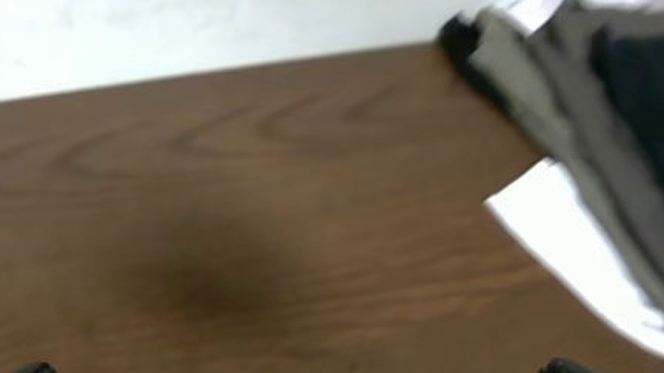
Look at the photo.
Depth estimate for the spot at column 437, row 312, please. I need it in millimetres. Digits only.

434

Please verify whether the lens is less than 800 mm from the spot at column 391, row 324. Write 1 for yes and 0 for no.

1

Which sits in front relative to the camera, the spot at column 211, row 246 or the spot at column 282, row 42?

spot at column 211, row 246

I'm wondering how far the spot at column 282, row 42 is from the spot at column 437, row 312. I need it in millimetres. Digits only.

349

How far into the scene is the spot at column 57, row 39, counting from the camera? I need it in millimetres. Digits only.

479

